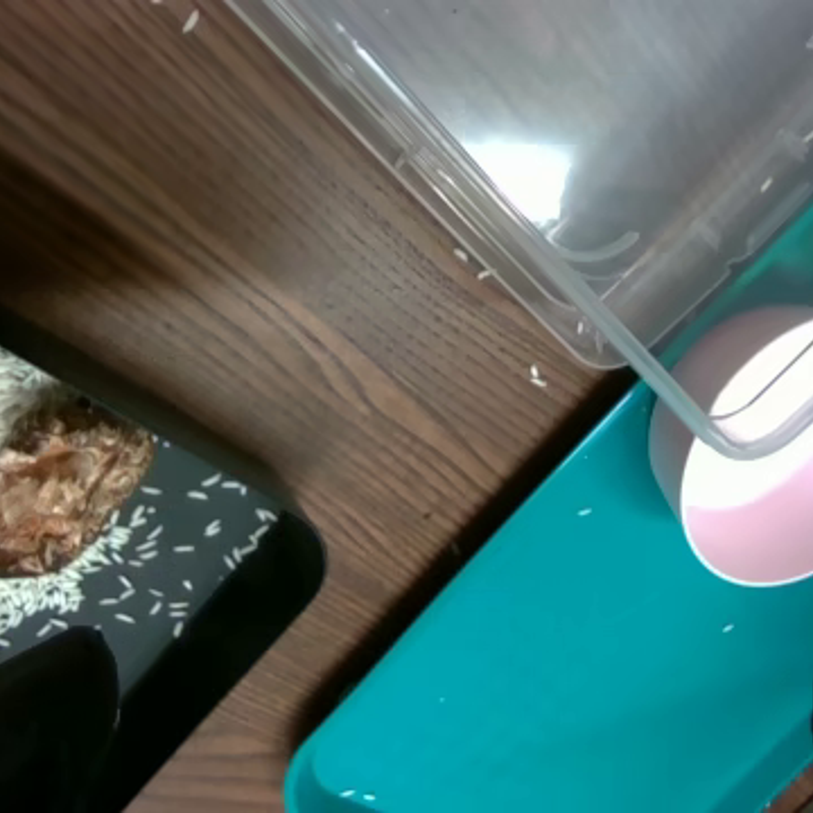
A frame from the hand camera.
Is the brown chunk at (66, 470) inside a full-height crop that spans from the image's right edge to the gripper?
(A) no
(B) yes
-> (A)
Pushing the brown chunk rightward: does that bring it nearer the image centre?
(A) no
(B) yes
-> (B)
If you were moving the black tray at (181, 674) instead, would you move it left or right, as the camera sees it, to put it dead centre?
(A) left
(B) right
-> (B)
